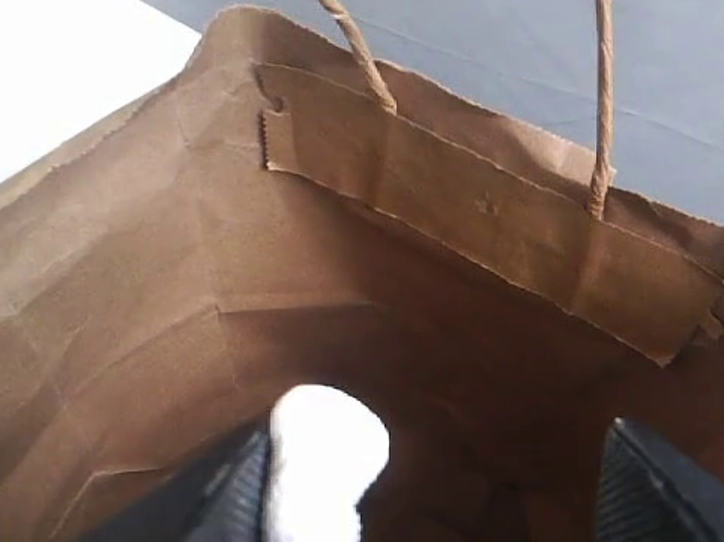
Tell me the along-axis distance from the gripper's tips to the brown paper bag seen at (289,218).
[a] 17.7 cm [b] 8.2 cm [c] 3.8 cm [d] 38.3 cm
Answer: a
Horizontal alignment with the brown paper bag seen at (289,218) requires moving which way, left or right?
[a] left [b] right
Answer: a
